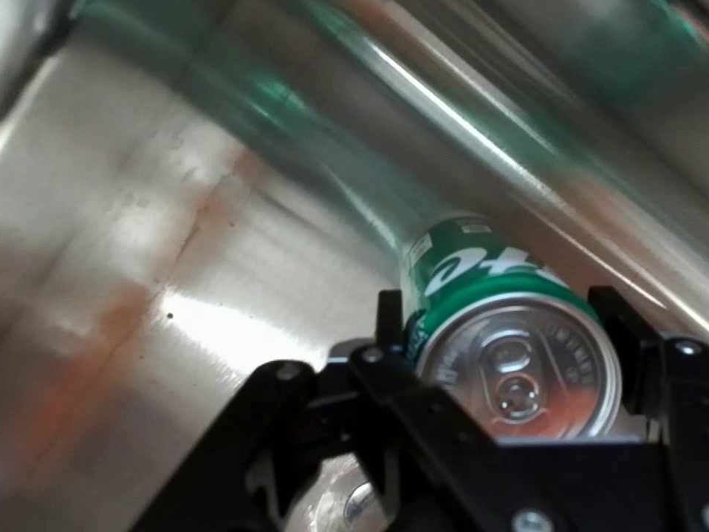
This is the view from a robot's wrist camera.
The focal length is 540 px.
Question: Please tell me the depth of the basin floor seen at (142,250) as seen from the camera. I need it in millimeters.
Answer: Approximately 210 mm.

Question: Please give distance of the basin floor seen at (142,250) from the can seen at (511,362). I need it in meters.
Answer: Roughly 0.143 m in a straight line.

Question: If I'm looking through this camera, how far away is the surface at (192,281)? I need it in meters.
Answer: I'd estimate 0.218 m.

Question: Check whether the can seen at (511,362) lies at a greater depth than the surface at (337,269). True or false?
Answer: false

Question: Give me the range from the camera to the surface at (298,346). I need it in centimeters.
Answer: The camera is 22.7 cm from the surface at (298,346).

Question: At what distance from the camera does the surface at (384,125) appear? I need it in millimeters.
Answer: Around 198 mm.

